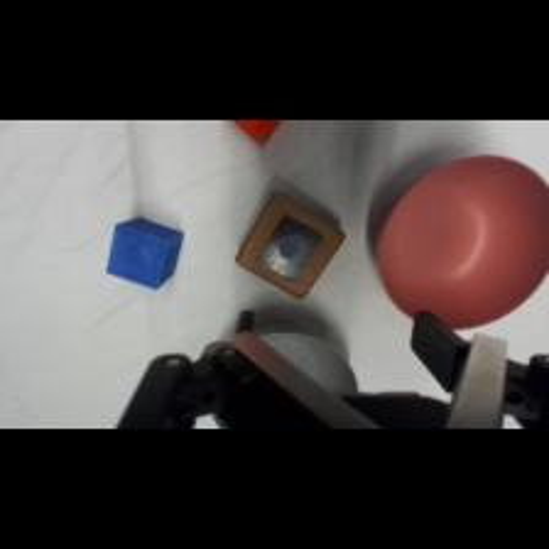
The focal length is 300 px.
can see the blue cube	True
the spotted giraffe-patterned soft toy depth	Not in frame
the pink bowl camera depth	341 mm
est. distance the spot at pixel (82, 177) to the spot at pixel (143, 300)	155 mm
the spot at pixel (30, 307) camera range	380 mm
